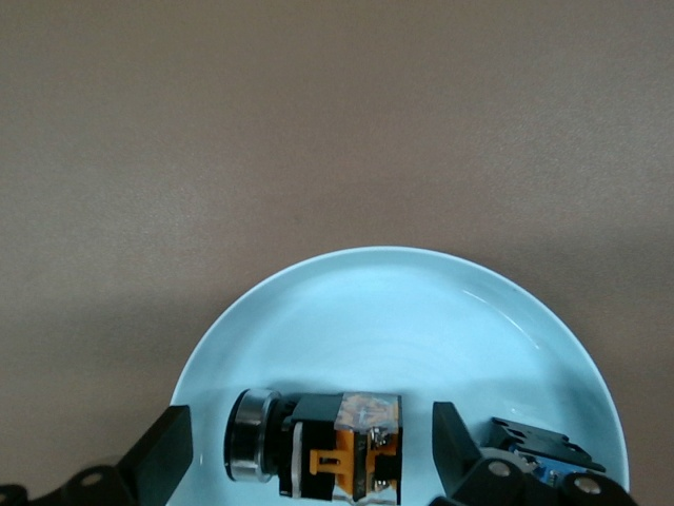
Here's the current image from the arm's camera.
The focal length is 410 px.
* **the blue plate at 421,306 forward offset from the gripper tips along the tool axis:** 0.5 inches
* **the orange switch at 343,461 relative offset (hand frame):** right 0.5 inches, down 0.3 inches and back 0.8 inches
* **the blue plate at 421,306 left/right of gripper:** right
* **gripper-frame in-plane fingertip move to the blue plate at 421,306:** right 1.8 inches and up 1.6 inches
